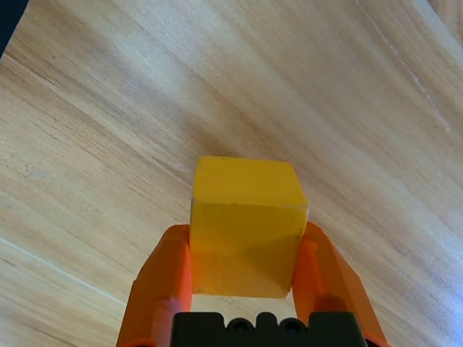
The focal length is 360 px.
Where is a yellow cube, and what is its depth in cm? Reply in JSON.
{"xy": [248, 208], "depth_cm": 11.9}
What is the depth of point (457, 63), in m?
0.147
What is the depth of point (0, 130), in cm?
16.4
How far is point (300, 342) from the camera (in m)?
0.075
